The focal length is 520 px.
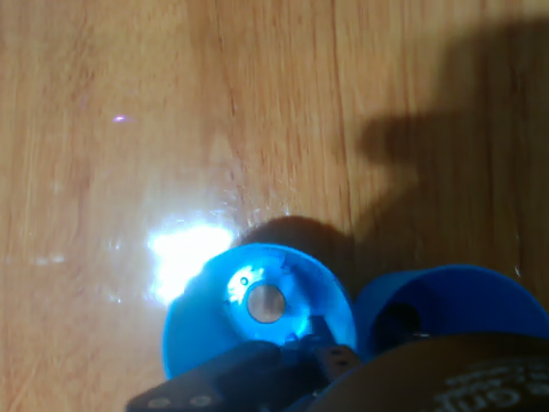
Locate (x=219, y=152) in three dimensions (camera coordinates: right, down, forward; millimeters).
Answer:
(-31, -30, 292)

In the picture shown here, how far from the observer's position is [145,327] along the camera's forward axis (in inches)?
11.49

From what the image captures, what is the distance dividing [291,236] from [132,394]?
127 millimetres

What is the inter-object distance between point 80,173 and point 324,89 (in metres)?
0.146

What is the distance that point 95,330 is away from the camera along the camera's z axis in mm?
292

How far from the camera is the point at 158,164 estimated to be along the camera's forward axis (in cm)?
29.2

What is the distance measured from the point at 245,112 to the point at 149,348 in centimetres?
14.4

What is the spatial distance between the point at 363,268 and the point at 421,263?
0.033 m

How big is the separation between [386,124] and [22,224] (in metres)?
0.214

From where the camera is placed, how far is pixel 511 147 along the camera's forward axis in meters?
0.293

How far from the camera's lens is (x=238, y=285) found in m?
0.288

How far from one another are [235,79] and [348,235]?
0.109 m

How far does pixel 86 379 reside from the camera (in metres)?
0.292

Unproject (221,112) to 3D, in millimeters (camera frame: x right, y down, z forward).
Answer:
(-30, -53, 292)

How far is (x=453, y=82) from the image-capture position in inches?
11.53

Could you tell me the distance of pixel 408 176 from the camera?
0.959 ft

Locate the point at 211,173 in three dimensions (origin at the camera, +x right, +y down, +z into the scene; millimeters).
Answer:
(-36, -18, 292)

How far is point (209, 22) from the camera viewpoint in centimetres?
29.2
